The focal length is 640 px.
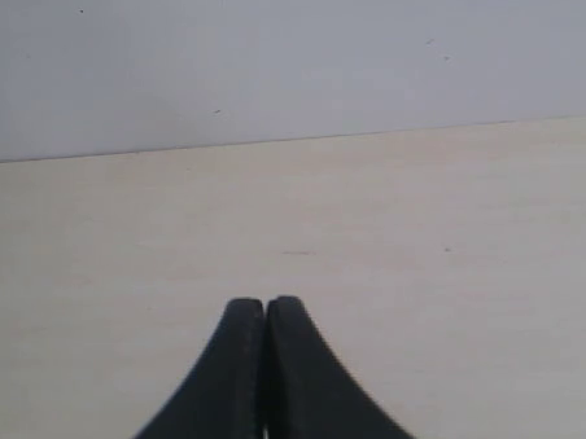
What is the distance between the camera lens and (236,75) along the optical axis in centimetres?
57.6

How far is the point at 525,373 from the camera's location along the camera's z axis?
45.3 centimetres

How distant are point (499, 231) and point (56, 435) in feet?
1.219

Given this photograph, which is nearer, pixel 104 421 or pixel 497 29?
pixel 104 421

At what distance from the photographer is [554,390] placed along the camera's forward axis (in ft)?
1.457

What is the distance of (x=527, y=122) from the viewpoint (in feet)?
2.016

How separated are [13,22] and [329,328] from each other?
37.3 centimetres

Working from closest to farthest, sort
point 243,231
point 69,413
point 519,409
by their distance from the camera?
point 519,409
point 69,413
point 243,231

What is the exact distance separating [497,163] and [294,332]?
1.704ft

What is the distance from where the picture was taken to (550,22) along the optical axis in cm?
52.9

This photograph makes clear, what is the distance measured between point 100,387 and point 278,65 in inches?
12.03

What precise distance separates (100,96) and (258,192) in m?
0.179

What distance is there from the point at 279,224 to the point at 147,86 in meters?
0.182

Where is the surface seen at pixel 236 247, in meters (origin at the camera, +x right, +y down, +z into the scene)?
(-0.049, 0.025, 0.554)

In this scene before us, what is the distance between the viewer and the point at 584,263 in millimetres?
505

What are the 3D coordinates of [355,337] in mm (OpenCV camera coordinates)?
(46, 87, 485)

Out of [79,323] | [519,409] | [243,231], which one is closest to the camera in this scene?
[519,409]

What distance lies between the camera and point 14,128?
0.635 meters

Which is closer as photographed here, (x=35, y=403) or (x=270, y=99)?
(x=35, y=403)

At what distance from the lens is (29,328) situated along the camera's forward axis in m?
0.522

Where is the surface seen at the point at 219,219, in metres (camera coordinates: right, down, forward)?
(-0.066, 0.000, 0.578)

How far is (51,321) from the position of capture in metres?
0.524

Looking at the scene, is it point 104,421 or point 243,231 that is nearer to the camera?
point 104,421
